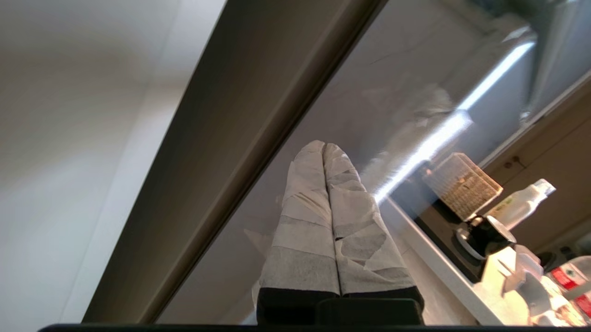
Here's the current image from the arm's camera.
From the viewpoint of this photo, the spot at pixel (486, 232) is 32.3 inches away.
